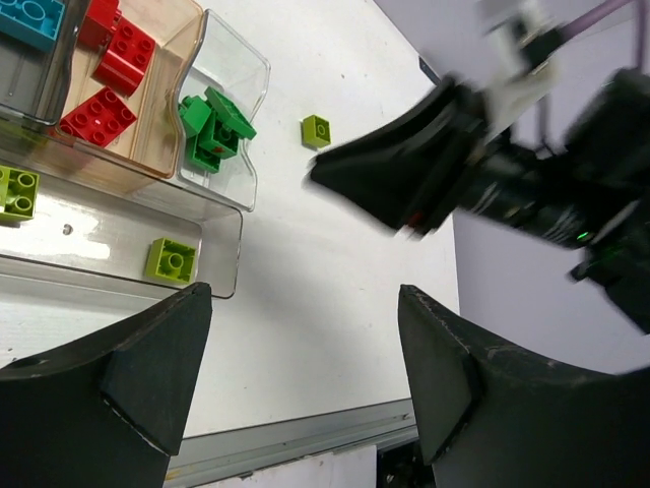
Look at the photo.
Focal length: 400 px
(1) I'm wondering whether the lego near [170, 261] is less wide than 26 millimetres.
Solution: Nope.
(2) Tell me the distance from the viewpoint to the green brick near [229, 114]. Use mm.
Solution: 345 millimetres.
